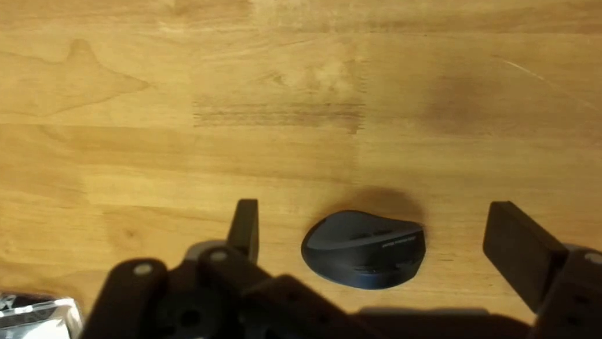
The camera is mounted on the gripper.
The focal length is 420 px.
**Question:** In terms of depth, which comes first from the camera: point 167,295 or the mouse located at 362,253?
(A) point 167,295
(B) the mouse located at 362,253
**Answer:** (A) point 167,295

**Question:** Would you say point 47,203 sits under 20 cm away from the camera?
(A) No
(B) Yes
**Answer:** (A) No

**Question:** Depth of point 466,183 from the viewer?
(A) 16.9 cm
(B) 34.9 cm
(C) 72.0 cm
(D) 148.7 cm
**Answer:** (B) 34.9 cm

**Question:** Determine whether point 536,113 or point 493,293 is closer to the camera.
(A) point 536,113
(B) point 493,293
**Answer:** (A) point 536,113

